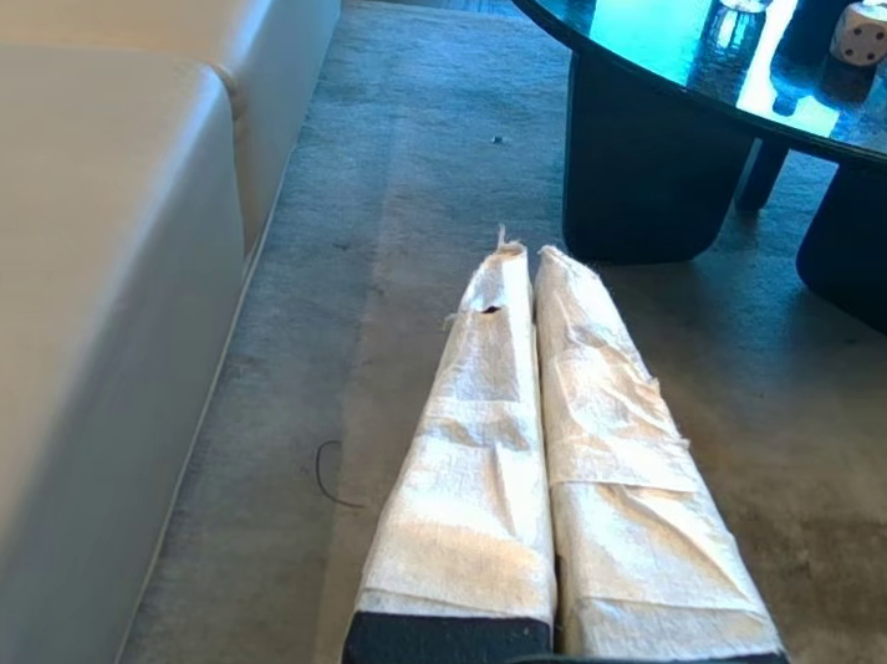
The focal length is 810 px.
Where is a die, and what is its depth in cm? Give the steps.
Location: (870, 23)
Endpoints: (858, 65), (873, 5)
Size in the image = sqrt((873 - 858)**2 + (65 - 5)**2) = 62 px
Physical size ~ 5.8 cm
Distance = focal length * physical size / size in the image = 810 * 5.8 / 62 = 75.8 cm
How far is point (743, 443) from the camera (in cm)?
102.0
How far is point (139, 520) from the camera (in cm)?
59.0
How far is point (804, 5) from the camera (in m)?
0.939
